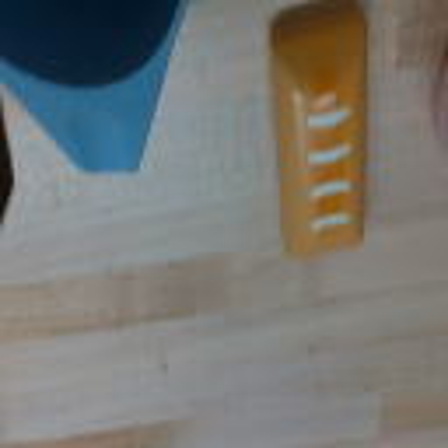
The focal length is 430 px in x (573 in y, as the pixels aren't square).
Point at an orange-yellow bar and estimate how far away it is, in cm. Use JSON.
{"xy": [320, 57], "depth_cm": 20.2}
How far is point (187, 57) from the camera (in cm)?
21.5
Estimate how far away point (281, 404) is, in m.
0.310
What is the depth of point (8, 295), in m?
0.269
